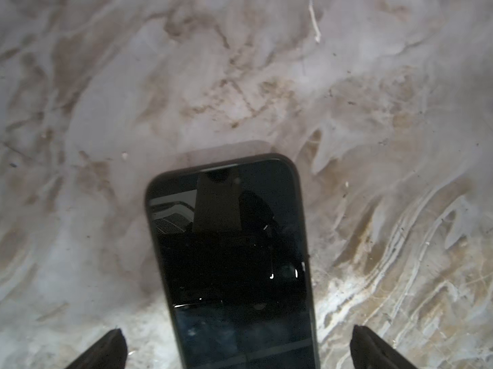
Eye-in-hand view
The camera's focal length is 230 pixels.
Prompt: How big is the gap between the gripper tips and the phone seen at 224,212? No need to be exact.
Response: ~2 inches.

